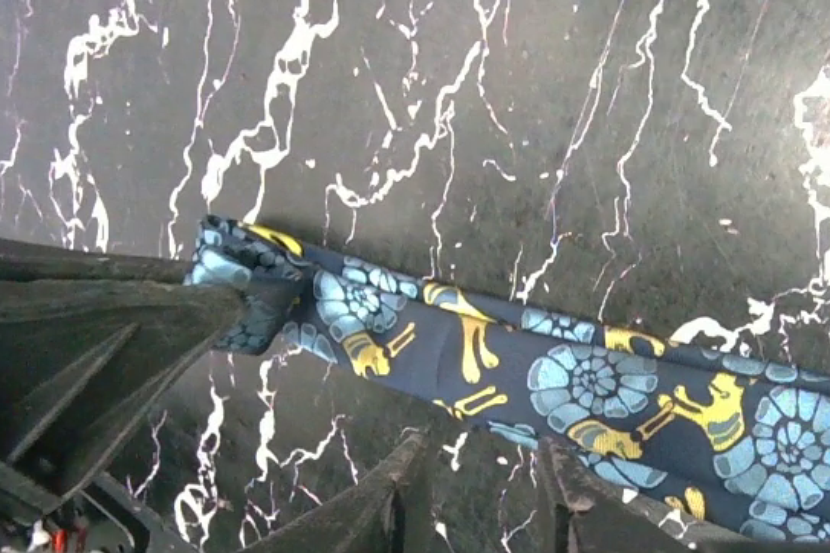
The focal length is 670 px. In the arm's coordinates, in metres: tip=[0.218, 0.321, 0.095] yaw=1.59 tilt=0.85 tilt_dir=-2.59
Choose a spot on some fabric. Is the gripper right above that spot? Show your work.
Fabric: pixel (798, 457)
Where the gripper would land: (593, 399)
Error right in the picture ≈ 0.060 m
Error up in the picture ≈ -0.011 m
Picture right, in the arm's axes = (cos(yaw), sin(yaw)) = (cos(1.59), sin(1.59)) = (-0.019, 1.000)
Picture up, in the arm's axes = (-sin(yaw), cos(yaw)) = (-1.000, -0.019)
Move = error right × picture right + error up × picture up = 0.060 × (-0.019, 1.000) + (-0.011) × (-1.000, -0.019) = (0.010, 0.060) m
Goal = tip + move = (0.218, 0.321) + (0.010, 0.060) = (0.228, 0.381) m
Length of the move = √(0.010² + 0.060²) = 0.061 m
Lined up (within 0.02 m)? 0.061 ≥ 0.02, so no
